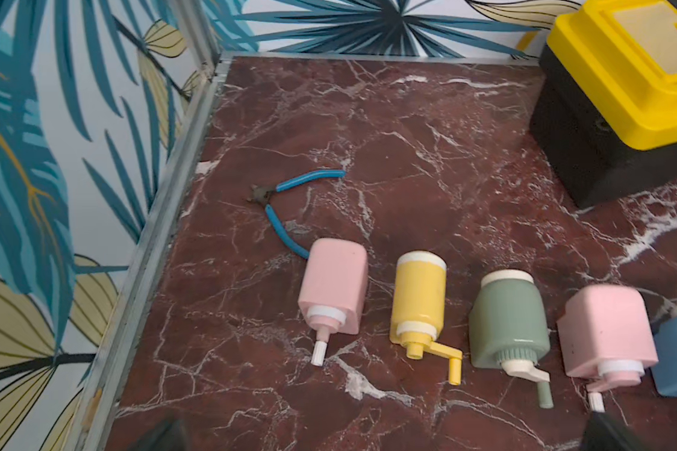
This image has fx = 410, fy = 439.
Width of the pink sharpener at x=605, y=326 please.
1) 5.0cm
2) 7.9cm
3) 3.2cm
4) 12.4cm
2)
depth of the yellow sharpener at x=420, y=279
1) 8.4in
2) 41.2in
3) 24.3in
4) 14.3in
4)
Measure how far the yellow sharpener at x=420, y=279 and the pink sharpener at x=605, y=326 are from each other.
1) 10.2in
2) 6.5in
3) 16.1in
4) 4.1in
2)
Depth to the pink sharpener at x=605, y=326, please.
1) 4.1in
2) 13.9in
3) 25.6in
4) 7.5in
2)
